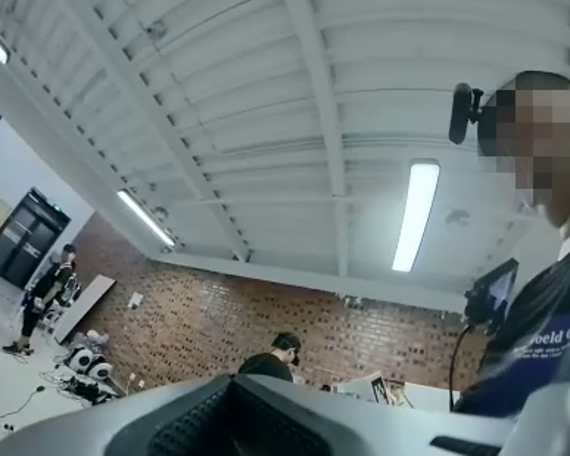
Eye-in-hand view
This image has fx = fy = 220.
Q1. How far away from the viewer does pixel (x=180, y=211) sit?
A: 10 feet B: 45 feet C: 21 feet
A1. A

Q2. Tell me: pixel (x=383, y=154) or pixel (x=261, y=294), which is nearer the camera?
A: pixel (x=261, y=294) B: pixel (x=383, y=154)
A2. B

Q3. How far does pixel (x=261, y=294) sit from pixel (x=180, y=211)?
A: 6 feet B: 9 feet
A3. A

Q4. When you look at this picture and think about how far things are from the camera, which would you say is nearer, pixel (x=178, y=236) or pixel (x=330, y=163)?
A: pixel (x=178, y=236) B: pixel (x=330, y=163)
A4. B

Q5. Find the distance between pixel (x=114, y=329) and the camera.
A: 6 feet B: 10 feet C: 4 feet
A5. B

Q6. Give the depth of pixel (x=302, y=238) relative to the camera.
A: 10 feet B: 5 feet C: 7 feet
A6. A

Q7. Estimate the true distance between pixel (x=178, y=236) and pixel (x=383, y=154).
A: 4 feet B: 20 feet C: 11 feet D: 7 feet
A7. C

